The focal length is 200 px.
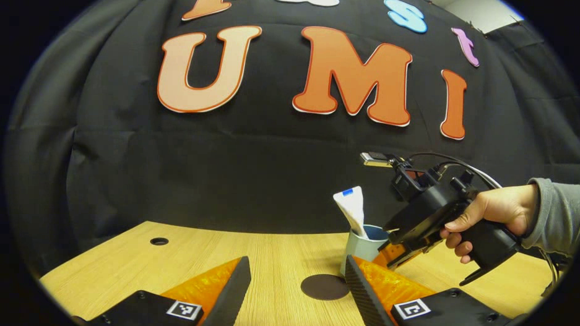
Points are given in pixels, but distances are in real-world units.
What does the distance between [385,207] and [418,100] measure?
43.7cm

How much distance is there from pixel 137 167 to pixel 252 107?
428 millimetres

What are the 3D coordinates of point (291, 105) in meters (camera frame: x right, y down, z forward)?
(0.003, -0.173, 0.503)

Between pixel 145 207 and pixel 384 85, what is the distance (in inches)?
35.08

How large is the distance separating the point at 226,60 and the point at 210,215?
0.52 metres

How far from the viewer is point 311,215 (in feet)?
1.97

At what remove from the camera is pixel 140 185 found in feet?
1.68

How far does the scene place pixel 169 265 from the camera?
0.37m

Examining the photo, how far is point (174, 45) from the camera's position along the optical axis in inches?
17.11

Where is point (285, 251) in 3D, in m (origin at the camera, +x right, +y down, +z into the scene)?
(-0.016, 0.290, 0.520)

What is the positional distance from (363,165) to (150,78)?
0.74m

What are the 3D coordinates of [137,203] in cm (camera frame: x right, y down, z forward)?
(-53.1, 14.6, 52.1)

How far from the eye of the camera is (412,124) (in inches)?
21.68

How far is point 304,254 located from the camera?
0.51m

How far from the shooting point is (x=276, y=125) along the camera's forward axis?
514mm

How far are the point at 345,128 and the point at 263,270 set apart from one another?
484 mm

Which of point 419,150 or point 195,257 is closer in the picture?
point 195,257

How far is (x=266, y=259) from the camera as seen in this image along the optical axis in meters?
0.47

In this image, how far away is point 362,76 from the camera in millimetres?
497
